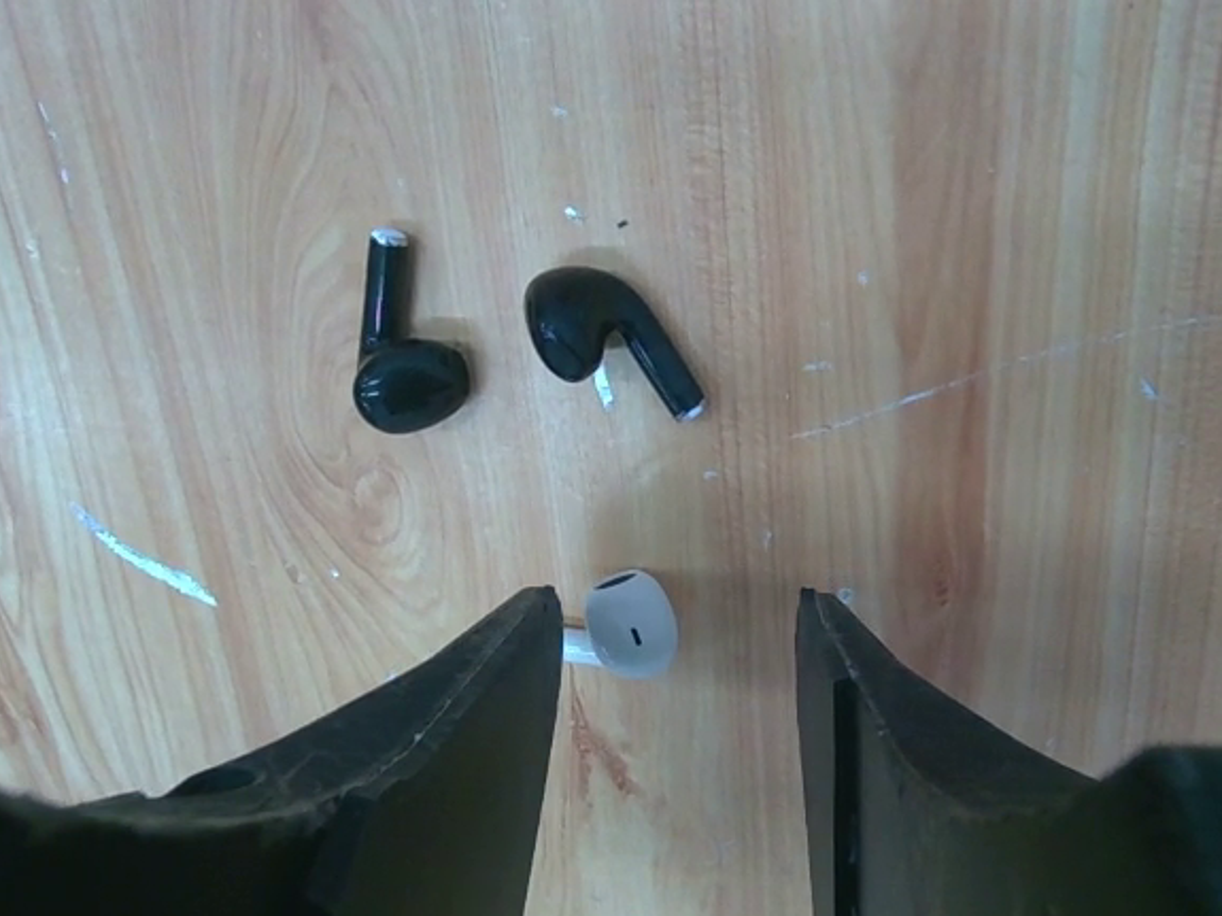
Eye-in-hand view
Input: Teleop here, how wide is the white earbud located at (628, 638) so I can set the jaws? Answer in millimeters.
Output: 16 mm
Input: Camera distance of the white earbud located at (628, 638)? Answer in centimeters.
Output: 16.3 cm
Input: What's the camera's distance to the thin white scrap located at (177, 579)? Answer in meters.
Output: 0.184 m
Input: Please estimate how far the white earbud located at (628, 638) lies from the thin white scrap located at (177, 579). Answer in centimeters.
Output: 9.6 cm
